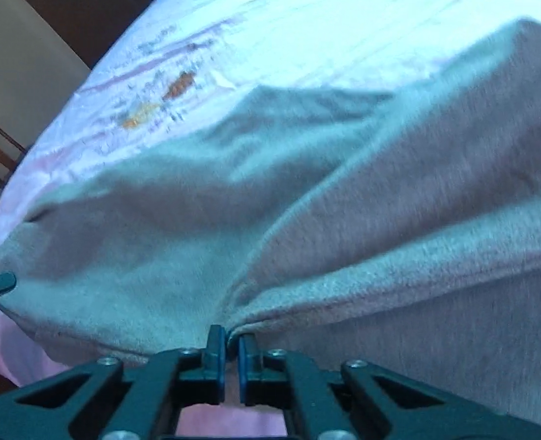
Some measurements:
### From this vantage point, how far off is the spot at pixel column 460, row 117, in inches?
5.7 inches

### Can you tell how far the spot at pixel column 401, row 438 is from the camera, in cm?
5.5 centimeters

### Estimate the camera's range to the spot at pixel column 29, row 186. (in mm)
557 millimeters

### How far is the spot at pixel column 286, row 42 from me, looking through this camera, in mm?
414 millimeters

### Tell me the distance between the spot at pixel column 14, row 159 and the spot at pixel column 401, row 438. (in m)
2.361 meters

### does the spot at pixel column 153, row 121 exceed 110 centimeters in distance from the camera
Nope

